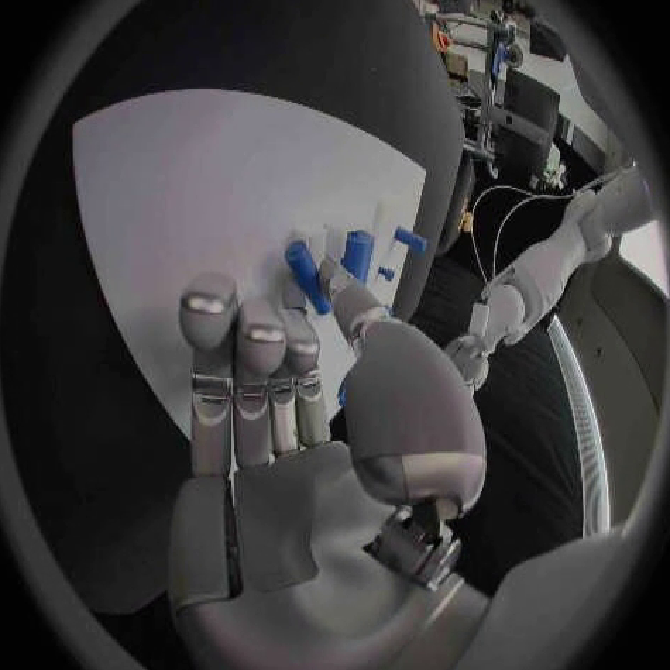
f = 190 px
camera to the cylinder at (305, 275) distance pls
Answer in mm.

125

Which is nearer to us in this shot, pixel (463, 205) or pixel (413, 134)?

pixel (413, 134)

